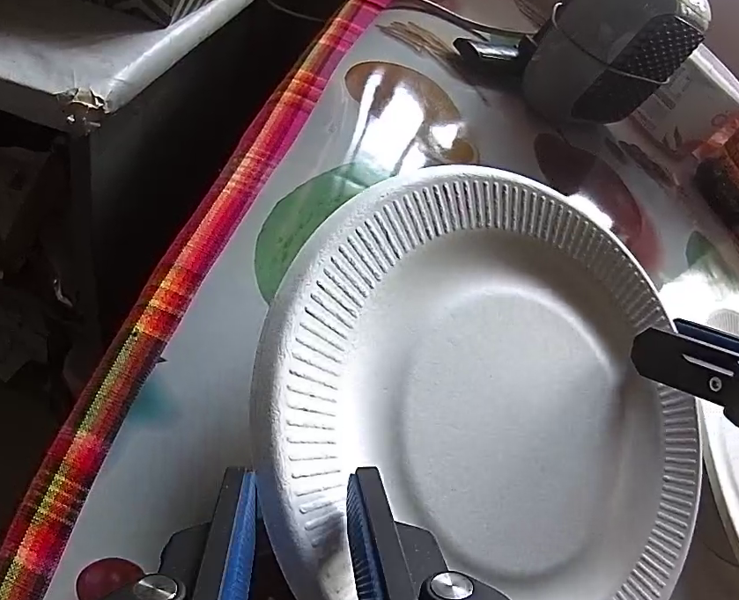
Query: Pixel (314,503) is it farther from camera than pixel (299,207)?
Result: No
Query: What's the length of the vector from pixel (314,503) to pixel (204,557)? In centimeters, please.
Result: 4.2
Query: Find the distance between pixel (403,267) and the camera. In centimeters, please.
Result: 16.1
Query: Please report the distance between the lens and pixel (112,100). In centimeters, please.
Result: 21.4
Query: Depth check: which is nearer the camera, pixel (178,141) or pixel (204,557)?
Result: pixel (204,557)
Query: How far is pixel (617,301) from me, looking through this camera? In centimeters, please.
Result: 19.4
